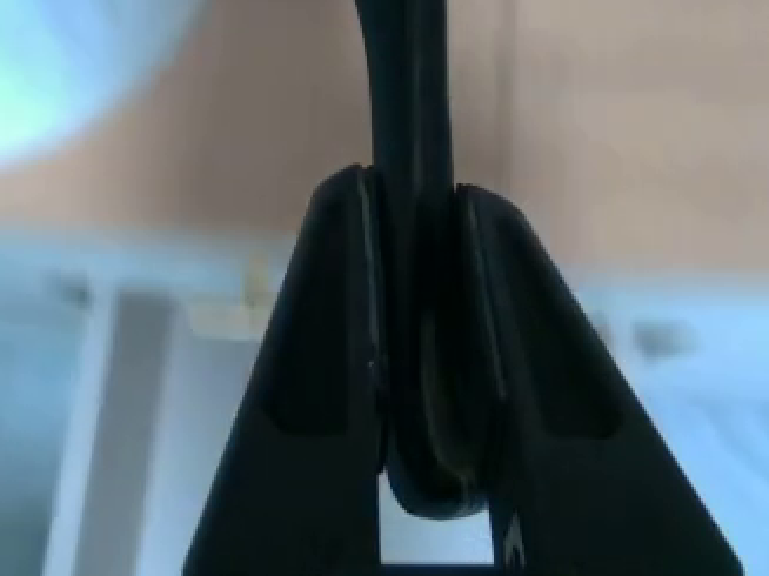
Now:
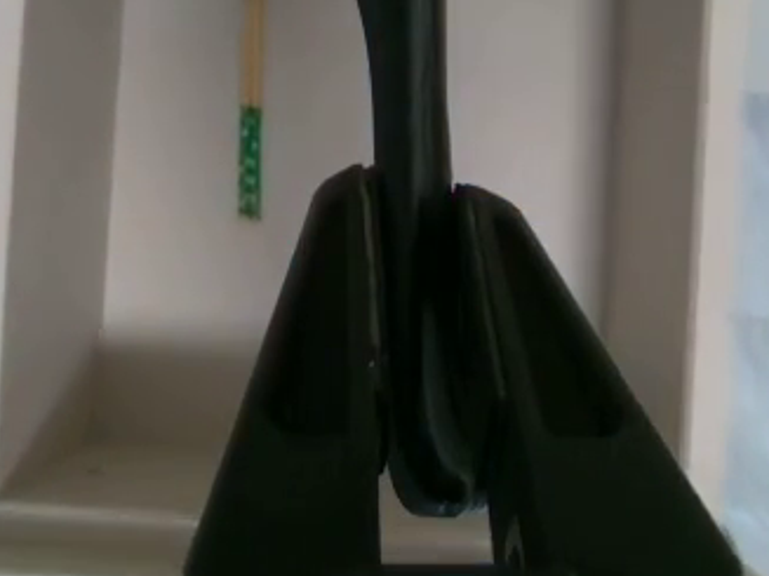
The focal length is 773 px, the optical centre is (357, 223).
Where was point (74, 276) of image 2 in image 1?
out of view
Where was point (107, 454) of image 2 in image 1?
out of view
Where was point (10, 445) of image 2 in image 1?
out of view
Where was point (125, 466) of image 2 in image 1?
out of view
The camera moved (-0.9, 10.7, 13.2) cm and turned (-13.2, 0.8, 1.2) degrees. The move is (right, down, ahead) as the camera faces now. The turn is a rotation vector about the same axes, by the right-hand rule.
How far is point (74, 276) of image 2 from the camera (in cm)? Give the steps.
In image 1: out of view, so can't triangulate
Depth ~ 44.3 cm
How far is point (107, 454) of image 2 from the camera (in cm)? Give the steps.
In image 1: out of view, so can't triangulate
Depth ~ 45.1 cm
